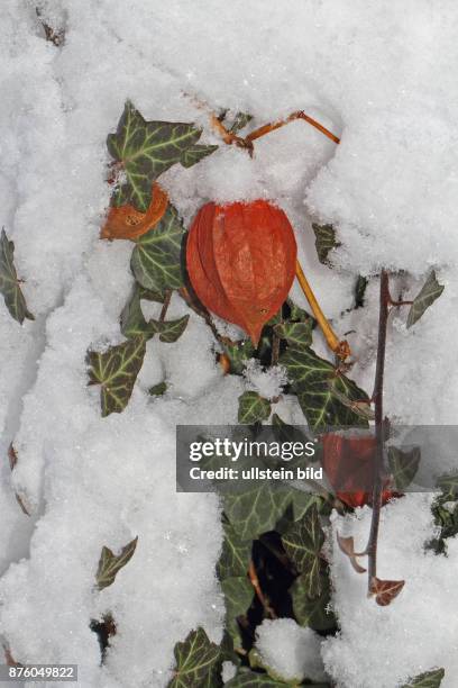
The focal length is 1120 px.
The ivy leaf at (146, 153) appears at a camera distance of 430 millimetres.
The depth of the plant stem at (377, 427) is 453 millimetres.
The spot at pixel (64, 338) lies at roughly 458 millimetres from the camera.
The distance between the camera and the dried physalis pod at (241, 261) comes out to 434 millimetres.
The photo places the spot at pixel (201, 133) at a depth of 437 millimetres.
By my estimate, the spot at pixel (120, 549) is 455 millimetres from the camera.
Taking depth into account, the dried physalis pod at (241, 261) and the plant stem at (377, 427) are 88 millimetres apart.
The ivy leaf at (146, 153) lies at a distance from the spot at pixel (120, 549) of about 159 millimetres.
